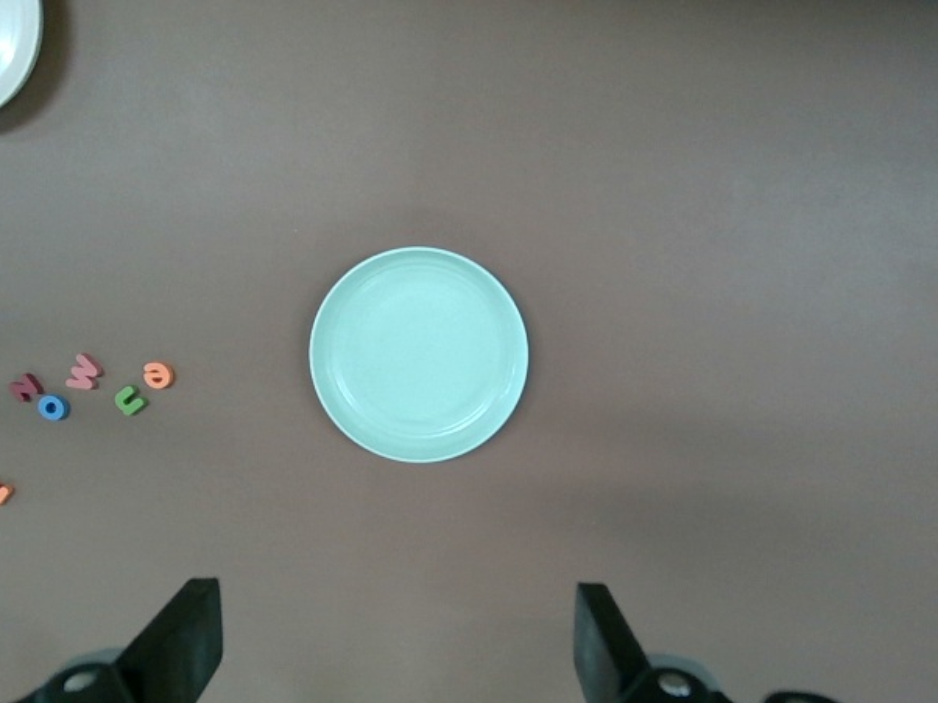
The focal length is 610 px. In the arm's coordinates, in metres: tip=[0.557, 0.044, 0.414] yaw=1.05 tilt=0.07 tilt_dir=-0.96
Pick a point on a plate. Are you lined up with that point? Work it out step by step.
Plate: pixel (419, 349)
Where the gripper would land: (440, 362)
Offset right in the picture ~ -0.019 m
Offset up in the picture ~ 0.012 m
Picture right, in the arm's axes = (cos(yaw), sin(yaw)) = (cos(1.05), sin(1.05)) = (0.498, 0.867)
Picture up, in the arm's axes = (-sin(yaw), cos(yaw)) = (-0.867, 0.498)
Move = offset right * picture right + offset up * picture up = -0.019 * (0.498, 0.867) + 0.012 * (-0.867, 0.498) = (-0.020, -0.010) m
Target = tip + move = (0.557, 0.044) + (-0.020, -0.010) = (0.537, 0.034) m
Distance to move = sqrt((-0.020)**2 + (-0.010)**2) = 0.022 m
Lined up (within 0.02 m)? 0.022 >= 0.02, so no
